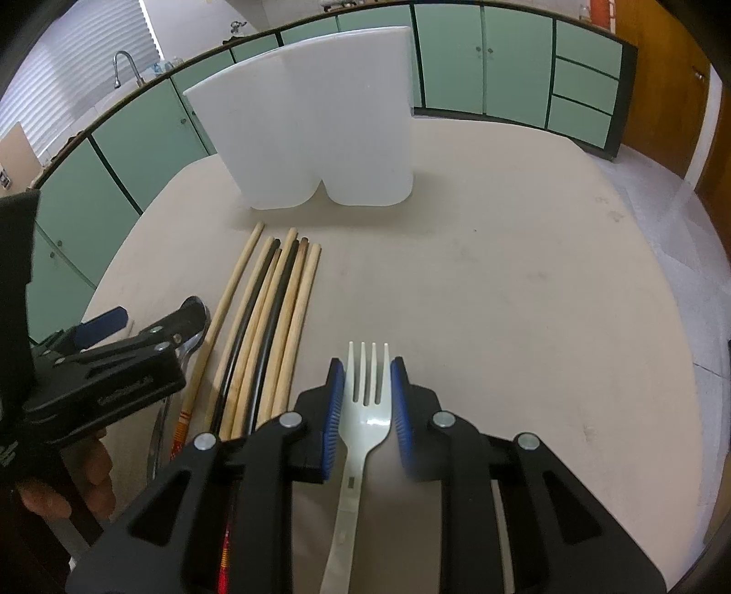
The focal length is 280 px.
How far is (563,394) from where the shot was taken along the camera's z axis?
0.101 metres

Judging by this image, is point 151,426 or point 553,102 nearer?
point 151,426

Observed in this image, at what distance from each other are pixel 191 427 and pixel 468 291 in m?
0.169

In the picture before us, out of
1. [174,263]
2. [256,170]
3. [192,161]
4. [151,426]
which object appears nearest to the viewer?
[151,426]

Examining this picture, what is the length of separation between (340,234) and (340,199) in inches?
1.28

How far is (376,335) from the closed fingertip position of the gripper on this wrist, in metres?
0.021

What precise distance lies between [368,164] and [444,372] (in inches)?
5.12

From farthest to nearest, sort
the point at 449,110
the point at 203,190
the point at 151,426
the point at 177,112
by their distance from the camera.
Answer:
1. the point at 449,110
2. the point at 177,112
3. the point at 203,190
4. the point at 151,426

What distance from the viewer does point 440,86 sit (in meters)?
1.199

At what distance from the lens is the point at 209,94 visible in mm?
118

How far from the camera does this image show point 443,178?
19.6cm

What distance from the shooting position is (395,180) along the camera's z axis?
0.585 feet

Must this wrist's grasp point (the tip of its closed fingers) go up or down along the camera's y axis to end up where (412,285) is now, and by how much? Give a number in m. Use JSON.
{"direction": "up", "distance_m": 0.044}

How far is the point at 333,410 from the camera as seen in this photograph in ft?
0.291

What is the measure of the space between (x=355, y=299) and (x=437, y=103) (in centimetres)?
167.7

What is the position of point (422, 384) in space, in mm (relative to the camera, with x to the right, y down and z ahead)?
(24, 38, 118)

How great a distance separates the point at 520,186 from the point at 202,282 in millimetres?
249

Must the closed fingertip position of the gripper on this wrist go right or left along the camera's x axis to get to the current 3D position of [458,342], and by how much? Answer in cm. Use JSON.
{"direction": "right", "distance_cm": 4.2}

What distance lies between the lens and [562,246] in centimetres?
14.4

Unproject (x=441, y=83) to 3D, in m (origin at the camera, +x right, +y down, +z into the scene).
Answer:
(0.415, -1.202, 1.181)

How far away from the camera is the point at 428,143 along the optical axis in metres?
0.230

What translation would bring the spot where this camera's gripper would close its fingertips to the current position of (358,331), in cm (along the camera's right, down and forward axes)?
(-0.5, -2.1, 0.9)

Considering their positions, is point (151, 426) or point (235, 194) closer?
point (151, 426)

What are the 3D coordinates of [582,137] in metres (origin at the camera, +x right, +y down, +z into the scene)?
(1.175, -0.884, 0.988)

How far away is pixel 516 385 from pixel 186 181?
1.364 ft

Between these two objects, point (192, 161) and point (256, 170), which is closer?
point (256, 170)

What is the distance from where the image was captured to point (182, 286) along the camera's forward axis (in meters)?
0.182
